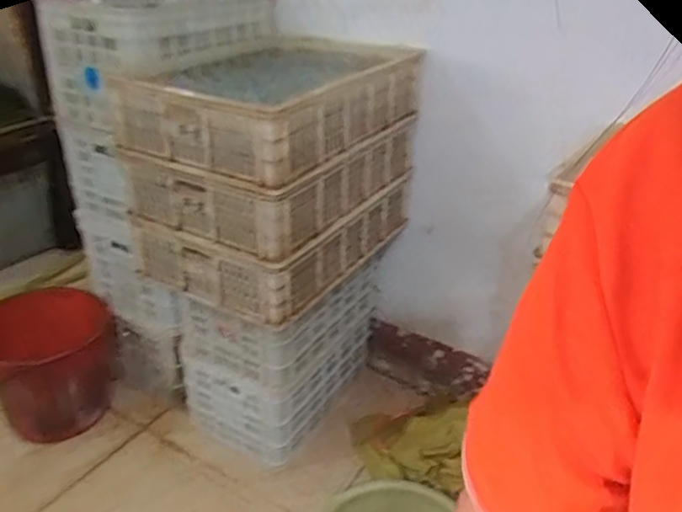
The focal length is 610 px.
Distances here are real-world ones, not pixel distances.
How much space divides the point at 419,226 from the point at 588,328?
1547 mm

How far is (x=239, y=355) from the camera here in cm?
157.7

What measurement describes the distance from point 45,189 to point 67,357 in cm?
95.0

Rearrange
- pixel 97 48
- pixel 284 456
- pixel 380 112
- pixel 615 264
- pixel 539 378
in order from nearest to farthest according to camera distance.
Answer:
pixel 615 264, pixel 539 378, pixel 97 48, pixel 380 112, pixel 284 456

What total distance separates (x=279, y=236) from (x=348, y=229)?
1.017ft

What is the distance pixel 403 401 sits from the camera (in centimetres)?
205.0

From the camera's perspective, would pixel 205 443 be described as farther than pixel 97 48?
Yes

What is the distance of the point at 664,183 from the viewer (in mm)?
227

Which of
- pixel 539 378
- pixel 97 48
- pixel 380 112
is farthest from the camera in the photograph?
pixel 380 112

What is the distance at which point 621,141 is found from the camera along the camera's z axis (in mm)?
254

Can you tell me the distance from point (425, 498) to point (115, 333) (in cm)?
104.1

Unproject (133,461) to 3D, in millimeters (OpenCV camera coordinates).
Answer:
(-606, 601, 1774)

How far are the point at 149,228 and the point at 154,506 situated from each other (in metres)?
0.78

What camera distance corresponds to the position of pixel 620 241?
0.24 m

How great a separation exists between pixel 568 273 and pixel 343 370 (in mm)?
1699

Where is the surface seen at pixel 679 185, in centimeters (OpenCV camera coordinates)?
(12.4, -2.6, 22.2)

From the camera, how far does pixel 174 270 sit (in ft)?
4.92

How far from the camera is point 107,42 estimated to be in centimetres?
133.6

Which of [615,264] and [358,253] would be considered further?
[358,253]

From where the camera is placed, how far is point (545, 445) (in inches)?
11.44

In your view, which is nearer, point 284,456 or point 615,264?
point 615,264

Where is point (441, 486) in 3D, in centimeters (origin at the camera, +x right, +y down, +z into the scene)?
(26.1, 59.6, 157.4)

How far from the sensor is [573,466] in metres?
0.29
